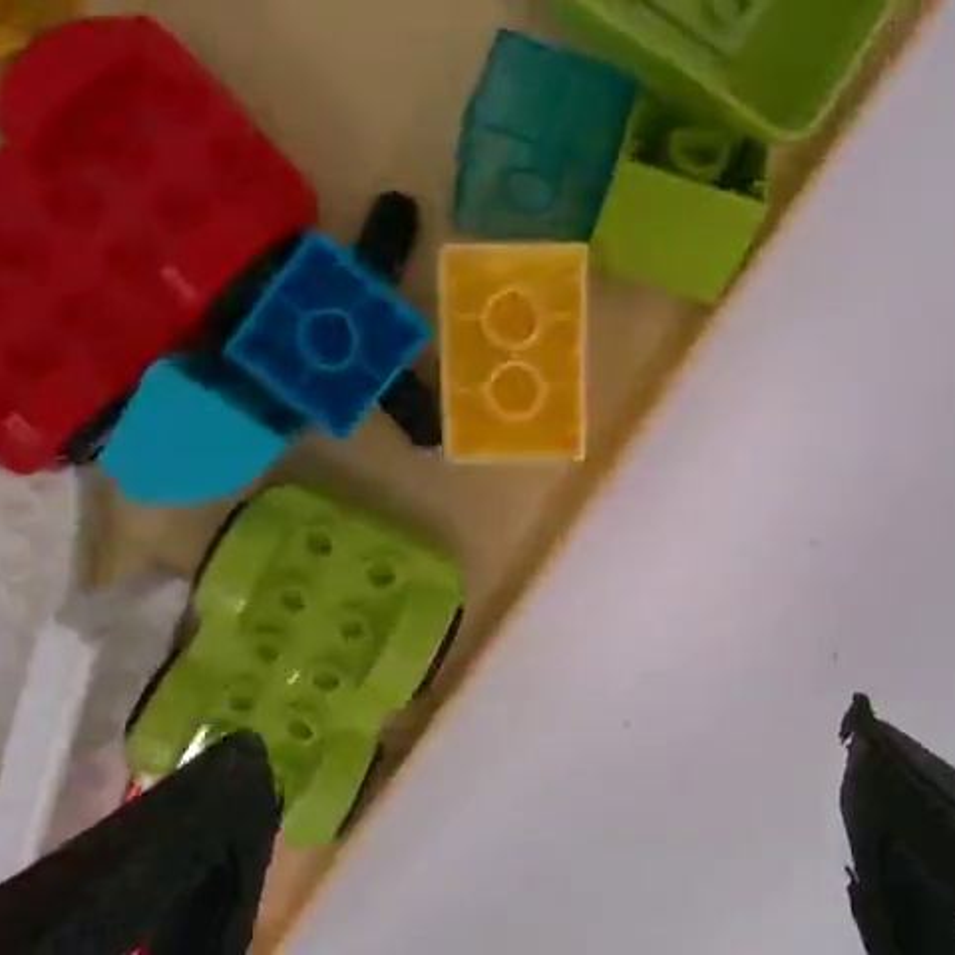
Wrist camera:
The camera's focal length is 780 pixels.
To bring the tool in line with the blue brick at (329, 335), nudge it left.
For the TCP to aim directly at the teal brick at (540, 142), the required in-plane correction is 4 mm left and 65 mm up.
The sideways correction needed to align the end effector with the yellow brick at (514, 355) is 10 mm left.
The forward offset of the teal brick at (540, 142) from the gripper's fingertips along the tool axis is 115 mm.
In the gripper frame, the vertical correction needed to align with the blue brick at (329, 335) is 27 mm up.
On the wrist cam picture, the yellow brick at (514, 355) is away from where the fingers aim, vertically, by 22 mm up.
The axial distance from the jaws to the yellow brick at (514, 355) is 100 mm.
